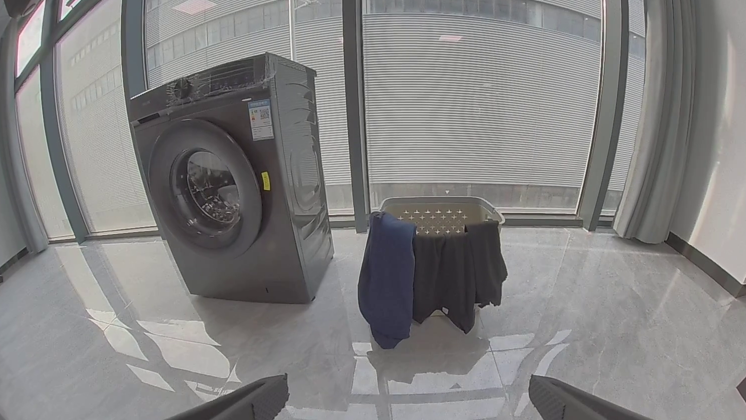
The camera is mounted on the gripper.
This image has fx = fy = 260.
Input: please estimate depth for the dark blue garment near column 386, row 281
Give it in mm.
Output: 730 millimeters.
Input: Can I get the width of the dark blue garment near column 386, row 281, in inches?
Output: 6.2 inches.
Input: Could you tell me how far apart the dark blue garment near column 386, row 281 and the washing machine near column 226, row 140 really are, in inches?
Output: 23.8 inches.
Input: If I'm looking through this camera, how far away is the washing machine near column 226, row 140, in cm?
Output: 60.9 centimeters.
